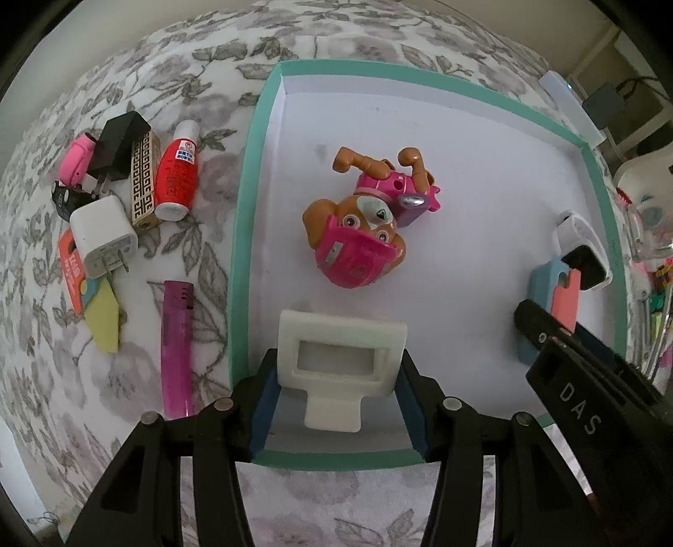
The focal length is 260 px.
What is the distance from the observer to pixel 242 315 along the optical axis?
10.9 cm

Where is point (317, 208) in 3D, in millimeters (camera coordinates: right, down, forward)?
(-8, -34, 106)

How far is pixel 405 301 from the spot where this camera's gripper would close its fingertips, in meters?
0.047

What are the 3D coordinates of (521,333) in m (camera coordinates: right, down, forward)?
(0.109, 0.026, 0.122)

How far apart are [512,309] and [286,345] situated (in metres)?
0.135

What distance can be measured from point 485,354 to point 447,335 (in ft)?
0.097

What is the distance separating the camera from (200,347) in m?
0.129

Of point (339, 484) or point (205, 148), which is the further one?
point (205, 148)

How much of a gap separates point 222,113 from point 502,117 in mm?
222

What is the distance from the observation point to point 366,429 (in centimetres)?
12.5

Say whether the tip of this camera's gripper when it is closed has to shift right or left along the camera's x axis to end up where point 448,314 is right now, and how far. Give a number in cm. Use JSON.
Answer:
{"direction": "right", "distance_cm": 6.2}

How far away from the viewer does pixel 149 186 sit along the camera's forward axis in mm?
124

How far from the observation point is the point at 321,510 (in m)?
0.118

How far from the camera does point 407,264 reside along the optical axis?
13.5 centimetres

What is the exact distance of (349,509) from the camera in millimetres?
119

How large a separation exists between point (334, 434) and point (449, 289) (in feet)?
0.334

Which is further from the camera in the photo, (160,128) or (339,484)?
(160,128)

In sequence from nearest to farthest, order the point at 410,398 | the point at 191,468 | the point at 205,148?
1. the point at 410,398
2. the point at 191,468
3. the point at 205,148

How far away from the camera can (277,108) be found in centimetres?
13.7

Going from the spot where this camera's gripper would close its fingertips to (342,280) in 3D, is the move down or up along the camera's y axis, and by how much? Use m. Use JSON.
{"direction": "up", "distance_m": 0.038}

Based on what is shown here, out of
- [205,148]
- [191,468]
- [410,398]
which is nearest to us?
[410,398]

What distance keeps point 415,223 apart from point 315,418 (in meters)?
0.112

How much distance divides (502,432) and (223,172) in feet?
0.630

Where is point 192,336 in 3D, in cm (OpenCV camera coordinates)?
(-8.1, 2.7, 12.9)

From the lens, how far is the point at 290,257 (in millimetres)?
133

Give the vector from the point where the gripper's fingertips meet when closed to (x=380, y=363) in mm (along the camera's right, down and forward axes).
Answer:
(19, -4, -27)
